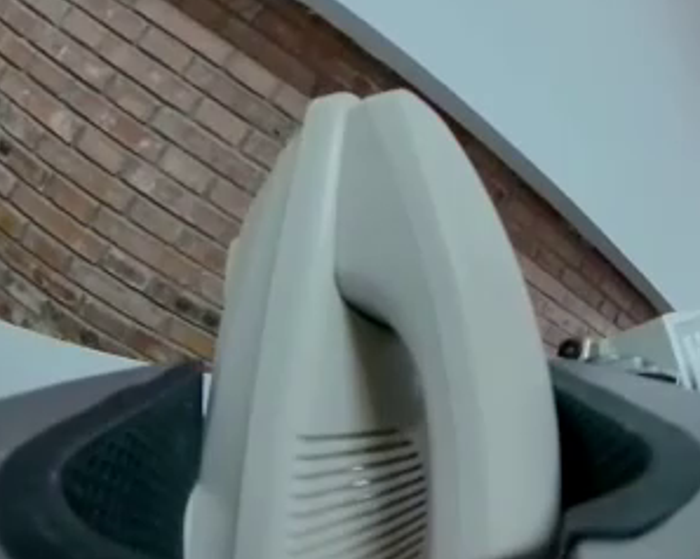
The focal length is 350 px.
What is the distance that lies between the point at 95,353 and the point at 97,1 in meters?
0.666

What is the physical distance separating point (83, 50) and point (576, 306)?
4.640 feet

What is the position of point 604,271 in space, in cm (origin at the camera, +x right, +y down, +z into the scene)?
(80.1, 0.7, 98.7)

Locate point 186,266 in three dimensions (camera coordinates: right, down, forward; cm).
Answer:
(-32.2, -1.7, 67.6)

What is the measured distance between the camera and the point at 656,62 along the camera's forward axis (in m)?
0.676

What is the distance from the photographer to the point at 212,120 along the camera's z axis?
0.612m

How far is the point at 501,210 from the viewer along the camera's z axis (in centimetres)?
82.3

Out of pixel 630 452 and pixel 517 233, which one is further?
pixel 517 233

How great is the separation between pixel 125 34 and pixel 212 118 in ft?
0.841

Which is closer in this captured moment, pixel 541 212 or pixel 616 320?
pixel 541 212

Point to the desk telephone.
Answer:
(374, 299)

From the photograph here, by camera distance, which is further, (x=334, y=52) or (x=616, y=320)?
(x=616, y=320)

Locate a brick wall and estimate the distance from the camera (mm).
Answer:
(57, 160), 558 mm

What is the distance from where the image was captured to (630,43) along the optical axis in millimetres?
639

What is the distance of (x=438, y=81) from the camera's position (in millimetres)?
567

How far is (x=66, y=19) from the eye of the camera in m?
0.478

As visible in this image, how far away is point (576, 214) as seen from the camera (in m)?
0.760

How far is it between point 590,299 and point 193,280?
110.4cm

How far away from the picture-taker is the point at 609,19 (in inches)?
23.83
